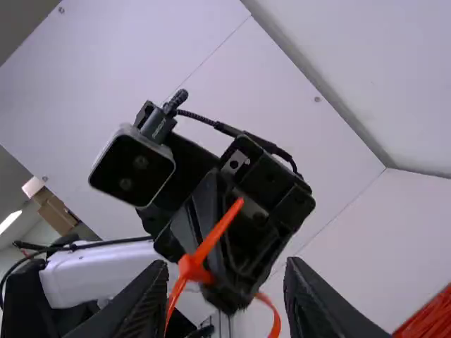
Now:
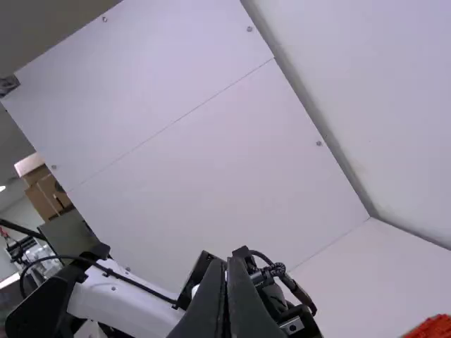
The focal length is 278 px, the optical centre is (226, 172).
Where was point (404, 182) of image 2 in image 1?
[418, 120]
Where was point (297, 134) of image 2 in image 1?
[292, 94]
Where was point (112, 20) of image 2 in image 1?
[68, 10]
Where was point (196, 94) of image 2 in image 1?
[175, 71]
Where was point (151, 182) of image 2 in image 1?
hidden
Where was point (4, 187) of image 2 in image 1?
[21, 212]
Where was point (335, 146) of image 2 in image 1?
[335, 99]
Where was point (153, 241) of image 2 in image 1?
hidden
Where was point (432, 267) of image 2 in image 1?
out of view
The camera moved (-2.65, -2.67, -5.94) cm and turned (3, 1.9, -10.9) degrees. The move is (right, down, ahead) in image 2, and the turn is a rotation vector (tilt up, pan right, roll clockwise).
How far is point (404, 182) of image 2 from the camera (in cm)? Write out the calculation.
Same point in image 1: (418, 120)
Lens distortion: small
Without the rotation = (418, 120) rotated by (-3, -1.9, 10.9) degrees = (409, 171)
Parallax in y = 171 - 182 = -11 px
Pixels from centre = 171 - 172 = -1 px
Depth = (focal length * move down - pixels from centre * move ahead) / parallax = (278 * (-2.67) - (-1) * (-5.94)) / (-11) = (-742.26 - 5.94) / (-11) = -748.2 / (-11) = 68.0 cm
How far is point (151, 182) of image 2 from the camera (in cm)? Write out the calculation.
Same point in image 1: hidden, so can't triangulate
Depth by eye ~ 86.6 cm
